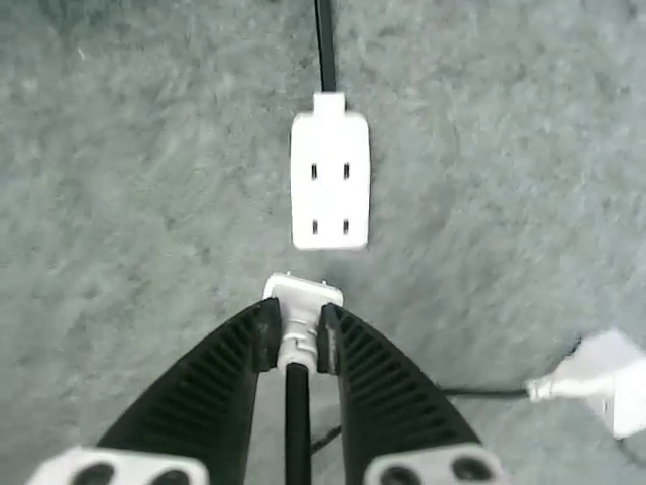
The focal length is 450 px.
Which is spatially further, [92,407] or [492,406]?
[492,406]

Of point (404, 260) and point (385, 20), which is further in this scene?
point (404, 260)

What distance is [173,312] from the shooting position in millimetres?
199

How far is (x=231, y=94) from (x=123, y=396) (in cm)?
14.6

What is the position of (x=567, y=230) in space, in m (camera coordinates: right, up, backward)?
(0.109, 0.005, -0.212)

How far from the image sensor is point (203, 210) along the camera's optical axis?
183 millimetres

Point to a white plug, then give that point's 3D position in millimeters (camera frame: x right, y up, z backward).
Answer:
[300, 304], at (-10, -19, -141)

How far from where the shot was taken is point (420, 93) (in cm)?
17.6

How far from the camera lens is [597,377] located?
0.220 m

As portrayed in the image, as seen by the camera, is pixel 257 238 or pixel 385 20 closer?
pixel 385 20

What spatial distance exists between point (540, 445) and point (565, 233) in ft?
0.448

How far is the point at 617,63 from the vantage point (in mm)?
183

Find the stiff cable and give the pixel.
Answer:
(296, 413)

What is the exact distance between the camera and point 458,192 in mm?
195

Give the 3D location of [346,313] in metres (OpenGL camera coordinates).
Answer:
(0.004, -0.020, -0.125)

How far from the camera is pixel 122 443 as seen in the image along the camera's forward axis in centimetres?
7.6

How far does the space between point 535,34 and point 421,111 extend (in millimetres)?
51

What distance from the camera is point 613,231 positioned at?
21.5 cm

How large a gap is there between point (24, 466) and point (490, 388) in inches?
9.35
